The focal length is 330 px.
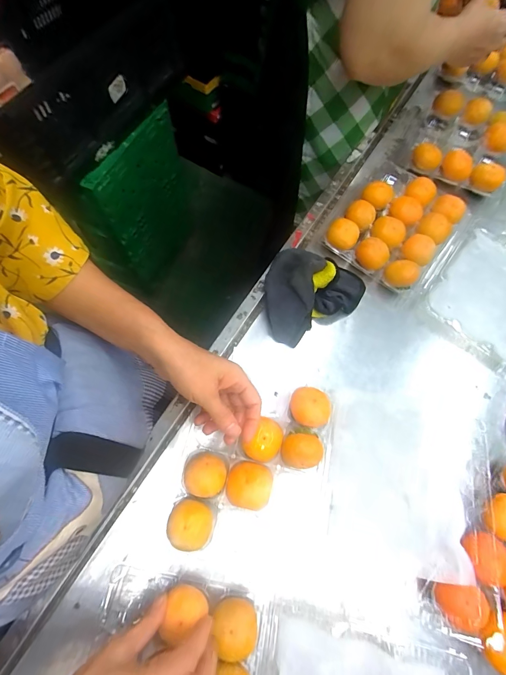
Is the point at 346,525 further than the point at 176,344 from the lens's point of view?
Yes

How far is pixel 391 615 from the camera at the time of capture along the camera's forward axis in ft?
1.095

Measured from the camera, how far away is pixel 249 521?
1.351ft

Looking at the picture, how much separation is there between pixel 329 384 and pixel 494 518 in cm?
23.1

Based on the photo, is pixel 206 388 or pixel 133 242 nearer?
pixel 206 388

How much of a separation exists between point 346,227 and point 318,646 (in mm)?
511

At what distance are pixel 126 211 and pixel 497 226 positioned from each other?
979 millimetres

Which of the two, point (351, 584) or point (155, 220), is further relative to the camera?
point (155, 220)

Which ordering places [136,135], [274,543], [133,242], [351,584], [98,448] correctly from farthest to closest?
1. [133,242]
2. [136,135]
3. [274,543]
4. [351,584]
5. [98,448]

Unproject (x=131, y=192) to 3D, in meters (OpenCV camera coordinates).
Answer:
(-0.377, -0.450, 1.008)

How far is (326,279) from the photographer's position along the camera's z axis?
0.466m

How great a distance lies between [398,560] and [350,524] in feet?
0.189

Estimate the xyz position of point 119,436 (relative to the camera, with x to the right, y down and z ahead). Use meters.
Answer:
(-0.133, 0.098, 0.325)

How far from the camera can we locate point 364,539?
37.5 centimetres

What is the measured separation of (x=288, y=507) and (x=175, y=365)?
0.247 meters

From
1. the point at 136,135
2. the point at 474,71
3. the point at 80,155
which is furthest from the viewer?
the point at 136,135

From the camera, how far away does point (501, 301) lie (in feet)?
1.593

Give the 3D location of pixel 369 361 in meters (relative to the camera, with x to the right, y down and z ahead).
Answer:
(0.168, 0.034, 0.471)

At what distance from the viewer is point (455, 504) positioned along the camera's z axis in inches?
14.67

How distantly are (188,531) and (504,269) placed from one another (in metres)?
0.586

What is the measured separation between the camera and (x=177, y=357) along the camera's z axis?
303mm

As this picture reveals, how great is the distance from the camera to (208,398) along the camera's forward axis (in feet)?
1.009

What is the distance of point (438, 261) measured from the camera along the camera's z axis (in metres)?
0.498
